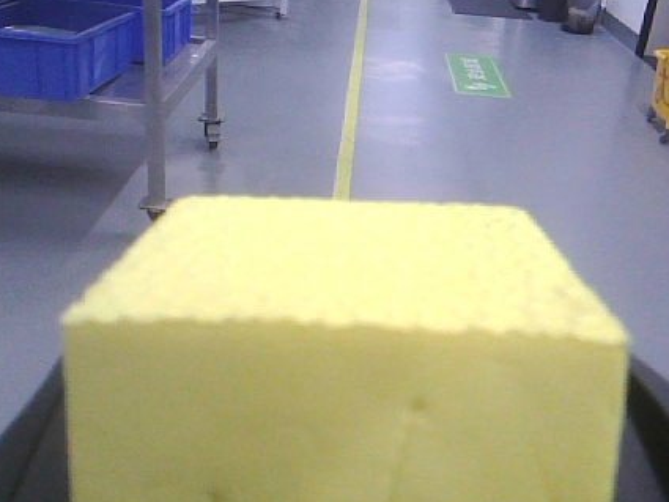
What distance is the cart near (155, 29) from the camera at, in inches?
~75.3 in.
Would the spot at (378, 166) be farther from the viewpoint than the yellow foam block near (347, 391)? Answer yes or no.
Yes.
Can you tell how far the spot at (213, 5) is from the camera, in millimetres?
~2576 mm.
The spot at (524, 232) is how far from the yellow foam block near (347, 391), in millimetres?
~37 mm.
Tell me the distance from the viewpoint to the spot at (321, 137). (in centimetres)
~295.2 cm.
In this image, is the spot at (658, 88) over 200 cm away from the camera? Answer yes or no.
Yes.
